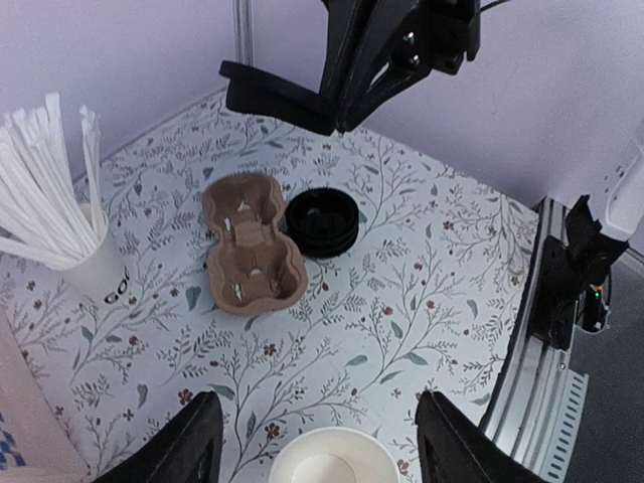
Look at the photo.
1. How far is the cup at x=354, y=452 displaced sideways from the gripper fingers, in millimeters? No need to be exact.
Something like 27 mm right.
2. Tell me the distance from the viewpoint to the black lid at x=320, y=215. I need it in millimeters. No need to be exact.
Estimated at 431 mm.
